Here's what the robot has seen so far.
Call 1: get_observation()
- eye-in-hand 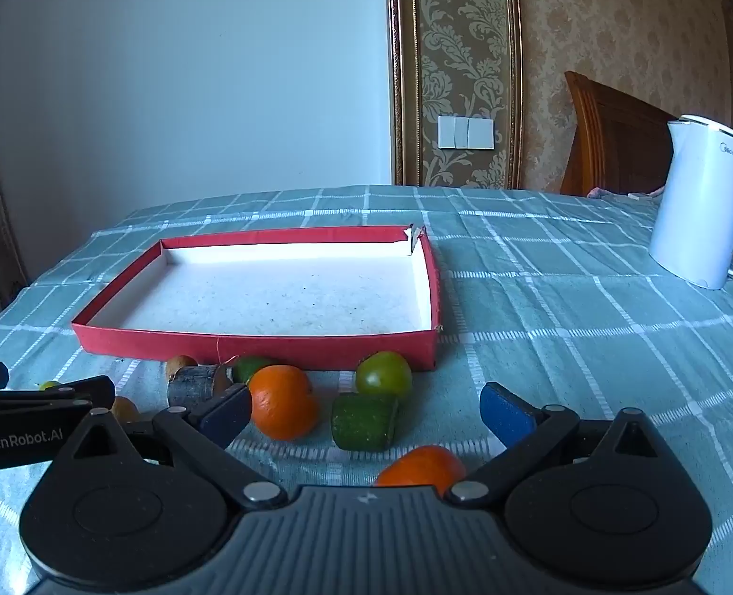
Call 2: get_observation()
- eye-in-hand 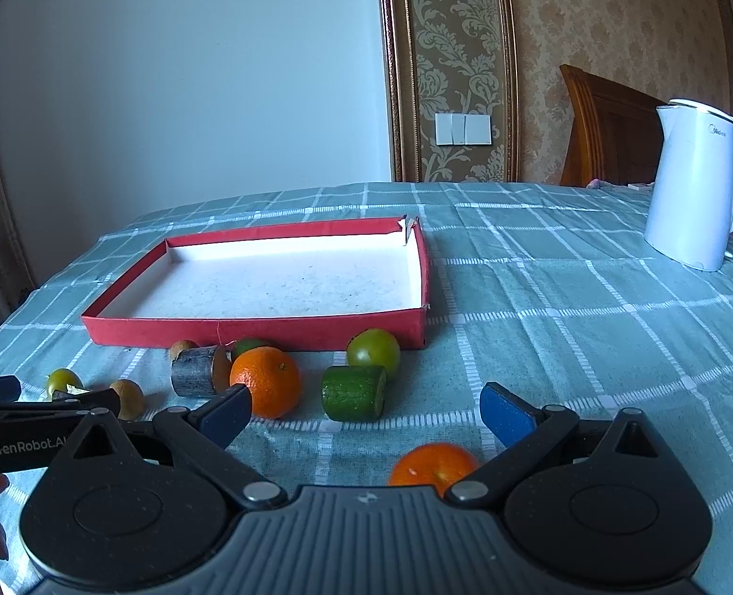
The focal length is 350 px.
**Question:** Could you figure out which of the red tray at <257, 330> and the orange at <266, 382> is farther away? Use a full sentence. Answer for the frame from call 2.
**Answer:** Comparing the orange at <266, 382> and the red tray at <257, 330>, the more distant object is the red tray.

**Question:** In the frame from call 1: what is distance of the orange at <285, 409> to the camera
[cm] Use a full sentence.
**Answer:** The orange at <285, 409> appears at a camera distance of 17.7 cm.

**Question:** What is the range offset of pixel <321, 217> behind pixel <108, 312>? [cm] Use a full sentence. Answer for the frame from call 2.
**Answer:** The distance from the camera to pixel <321, 217> minus the distance to pixel <108, 312> comes out to 24.2 cm.

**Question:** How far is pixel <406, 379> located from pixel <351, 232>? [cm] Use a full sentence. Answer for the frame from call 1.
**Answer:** A string stretched from pixel <406, 379> to pixel <351, 232> would measure 22.2 cm.

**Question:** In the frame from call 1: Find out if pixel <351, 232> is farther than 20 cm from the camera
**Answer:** Yes

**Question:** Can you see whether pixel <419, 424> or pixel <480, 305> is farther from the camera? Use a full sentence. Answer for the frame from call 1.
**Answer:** When pixel <419, 424> and pixel <480, 305> are compared by camera distance, the farther is pixel <480, 305>.

